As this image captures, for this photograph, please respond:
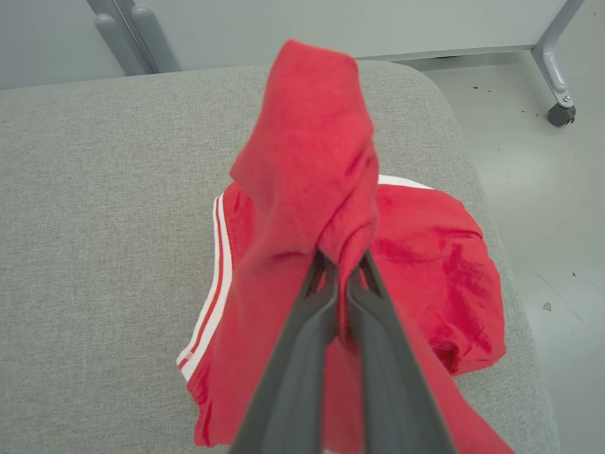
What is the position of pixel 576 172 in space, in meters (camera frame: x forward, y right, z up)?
(0.816, 0.763, 0.151)

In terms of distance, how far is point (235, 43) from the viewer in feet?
2.015

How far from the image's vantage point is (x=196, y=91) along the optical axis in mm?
352

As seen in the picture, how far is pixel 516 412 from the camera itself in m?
0.261

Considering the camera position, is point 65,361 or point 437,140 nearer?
point 65,361

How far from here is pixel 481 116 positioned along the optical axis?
2.946 ft

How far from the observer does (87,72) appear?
0.620 metres

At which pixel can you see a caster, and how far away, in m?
[559, 113], 0.871 m

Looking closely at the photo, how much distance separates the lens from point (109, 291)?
10.78 inches

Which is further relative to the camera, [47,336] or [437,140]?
[437,140]

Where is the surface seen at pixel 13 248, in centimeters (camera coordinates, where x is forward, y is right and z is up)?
(28.2, -24.6, -1.8)

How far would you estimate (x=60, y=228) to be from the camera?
289 mm

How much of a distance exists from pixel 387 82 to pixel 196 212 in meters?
0.273

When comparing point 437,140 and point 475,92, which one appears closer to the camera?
point 437,140

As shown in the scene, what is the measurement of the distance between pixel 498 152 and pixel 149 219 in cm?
90.4

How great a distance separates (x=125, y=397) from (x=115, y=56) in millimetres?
607

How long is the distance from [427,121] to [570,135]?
838 millimetres

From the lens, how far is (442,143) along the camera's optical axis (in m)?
0.347

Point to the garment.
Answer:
[304, 167]
